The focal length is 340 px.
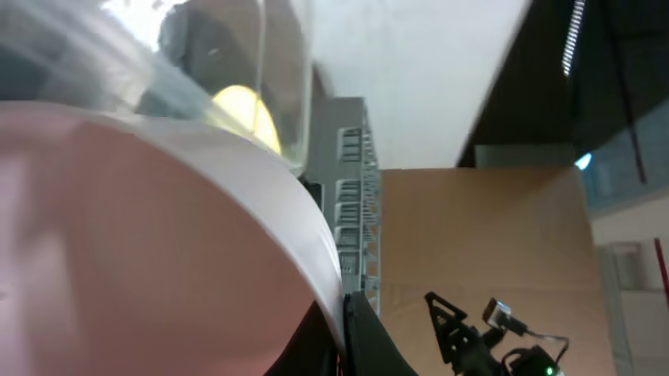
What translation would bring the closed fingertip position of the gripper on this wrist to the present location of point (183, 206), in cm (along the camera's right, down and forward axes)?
(-5.3, -2.8, 2.3)

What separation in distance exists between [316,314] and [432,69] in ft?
2.26

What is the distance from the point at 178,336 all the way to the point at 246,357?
28mm

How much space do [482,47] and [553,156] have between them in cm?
71.1

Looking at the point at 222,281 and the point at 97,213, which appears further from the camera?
the point at 222,281

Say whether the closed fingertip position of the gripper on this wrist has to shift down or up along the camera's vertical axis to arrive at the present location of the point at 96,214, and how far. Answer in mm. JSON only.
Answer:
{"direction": "up", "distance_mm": 25}

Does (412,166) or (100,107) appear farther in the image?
(412,166)

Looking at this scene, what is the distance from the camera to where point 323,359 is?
61 mm

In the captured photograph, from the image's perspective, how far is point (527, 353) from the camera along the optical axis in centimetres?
53.7

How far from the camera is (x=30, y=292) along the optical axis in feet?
0.35

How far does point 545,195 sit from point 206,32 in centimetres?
116.6

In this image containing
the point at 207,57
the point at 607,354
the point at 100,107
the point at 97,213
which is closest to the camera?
the point at 97,213

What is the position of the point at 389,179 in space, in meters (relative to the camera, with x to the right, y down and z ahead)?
(0.187, -0.035, 1.230)

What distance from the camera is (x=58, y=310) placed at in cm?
11.2

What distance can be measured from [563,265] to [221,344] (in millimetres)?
1211

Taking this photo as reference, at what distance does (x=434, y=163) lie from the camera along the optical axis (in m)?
1.16

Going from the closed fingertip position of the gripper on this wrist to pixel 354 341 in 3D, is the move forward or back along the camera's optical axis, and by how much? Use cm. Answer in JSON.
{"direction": "back", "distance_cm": 2.9}

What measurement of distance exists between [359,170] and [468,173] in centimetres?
73.7

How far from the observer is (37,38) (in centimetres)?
14.4

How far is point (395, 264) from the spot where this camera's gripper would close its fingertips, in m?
1.10

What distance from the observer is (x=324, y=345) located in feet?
0.22

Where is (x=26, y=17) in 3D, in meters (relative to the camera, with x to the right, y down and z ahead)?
(-0.134, -0.074, 0.145)

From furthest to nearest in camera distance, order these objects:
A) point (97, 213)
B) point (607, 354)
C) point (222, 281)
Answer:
1. point (607, 354)
2. point (222, 281)
3. point (97, 213)

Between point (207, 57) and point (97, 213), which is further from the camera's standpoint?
point (207, 57)

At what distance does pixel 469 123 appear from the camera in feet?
2.98

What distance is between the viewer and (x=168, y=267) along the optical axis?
0.13 metres

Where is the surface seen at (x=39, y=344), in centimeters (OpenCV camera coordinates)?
(-9.6, 5.0, 10.8)
